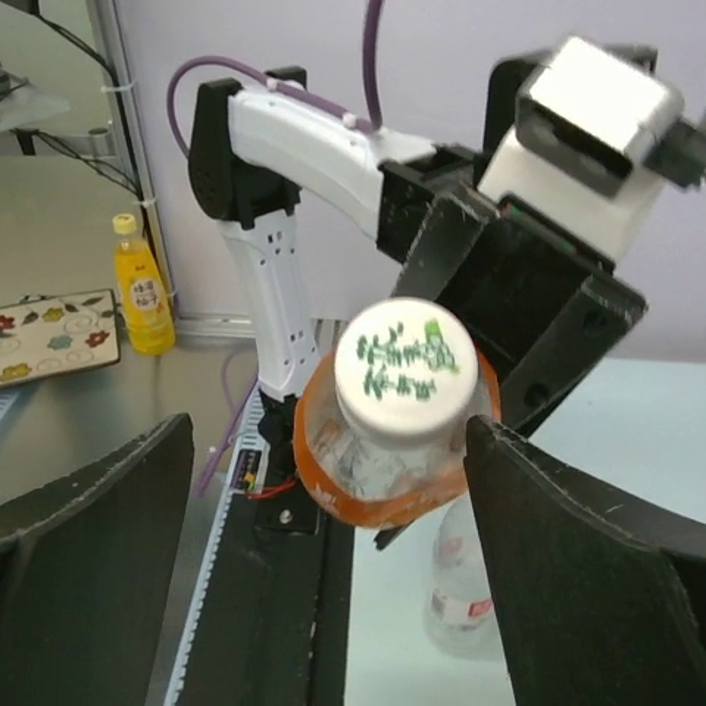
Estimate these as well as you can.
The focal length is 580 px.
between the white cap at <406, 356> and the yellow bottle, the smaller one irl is the white cap.
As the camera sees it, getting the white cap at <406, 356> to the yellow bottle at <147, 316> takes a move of 290 millimetres left, 59 millimetres up and 716 millimetres forward.
